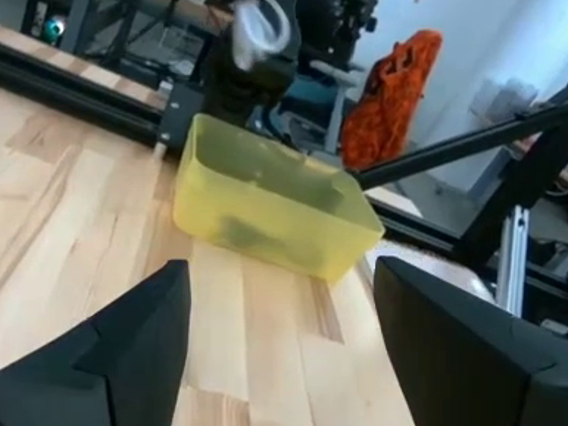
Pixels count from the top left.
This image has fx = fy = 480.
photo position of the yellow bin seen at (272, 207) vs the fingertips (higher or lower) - higher
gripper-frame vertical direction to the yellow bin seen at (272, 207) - down
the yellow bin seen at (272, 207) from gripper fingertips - 28.2 centimetres
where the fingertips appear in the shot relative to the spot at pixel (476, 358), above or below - above
